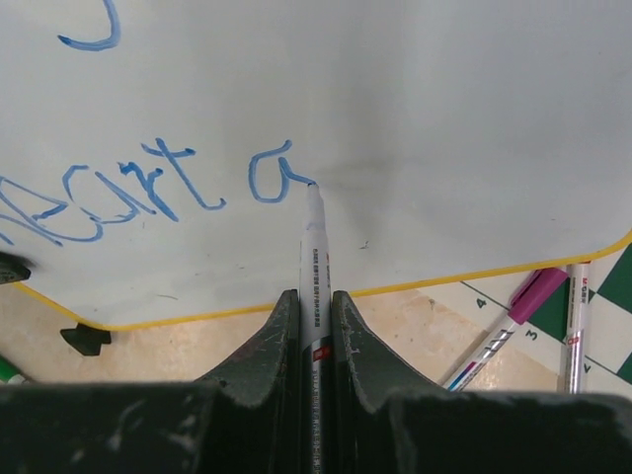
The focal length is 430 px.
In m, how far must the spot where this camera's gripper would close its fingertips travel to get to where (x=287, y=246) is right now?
0.08

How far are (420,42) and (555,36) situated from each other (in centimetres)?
4.2

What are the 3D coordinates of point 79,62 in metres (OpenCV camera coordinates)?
(-0.077, -0.057, 0.142)

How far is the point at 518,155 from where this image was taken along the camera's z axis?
16.9 centimetres

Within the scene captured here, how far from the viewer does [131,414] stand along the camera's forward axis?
0.03 m

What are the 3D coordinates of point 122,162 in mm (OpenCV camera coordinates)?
(-79, -31, 178)

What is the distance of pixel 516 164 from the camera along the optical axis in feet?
0.57

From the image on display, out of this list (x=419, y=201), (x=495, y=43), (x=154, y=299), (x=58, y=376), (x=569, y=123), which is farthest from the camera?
(x=58, y=376)

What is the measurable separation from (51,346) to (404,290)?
0.910ft

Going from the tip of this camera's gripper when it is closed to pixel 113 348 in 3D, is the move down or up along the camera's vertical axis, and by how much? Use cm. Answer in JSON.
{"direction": "down", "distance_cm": 6.3}

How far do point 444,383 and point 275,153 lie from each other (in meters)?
0.19

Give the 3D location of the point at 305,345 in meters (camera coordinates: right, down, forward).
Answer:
(-0.002, 0.023, 0.091)

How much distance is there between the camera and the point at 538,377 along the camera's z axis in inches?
10.32

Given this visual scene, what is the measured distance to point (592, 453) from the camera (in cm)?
2.9

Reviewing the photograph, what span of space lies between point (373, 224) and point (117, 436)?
183 mm

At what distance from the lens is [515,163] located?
0.17 m

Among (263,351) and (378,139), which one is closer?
(263,351)

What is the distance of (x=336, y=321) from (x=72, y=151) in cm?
13.5

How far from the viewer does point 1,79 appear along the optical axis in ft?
0.49

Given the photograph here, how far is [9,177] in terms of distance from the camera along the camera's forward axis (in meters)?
0.19

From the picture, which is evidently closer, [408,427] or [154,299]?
[408,427]

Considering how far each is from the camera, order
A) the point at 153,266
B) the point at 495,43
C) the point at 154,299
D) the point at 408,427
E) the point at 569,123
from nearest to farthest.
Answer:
1. the point at 408,427
2. the point at 495,43
3. the point at 569,123
4. the point at 153,266
5. the point at 154,299

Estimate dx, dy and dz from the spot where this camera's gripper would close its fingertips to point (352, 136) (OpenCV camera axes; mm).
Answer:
(12, -60, 15)

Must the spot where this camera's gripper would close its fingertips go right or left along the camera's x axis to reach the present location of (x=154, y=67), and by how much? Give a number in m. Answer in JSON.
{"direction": "left", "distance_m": 0.055}

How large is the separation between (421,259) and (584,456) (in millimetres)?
206

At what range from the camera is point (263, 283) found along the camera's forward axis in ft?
0.84
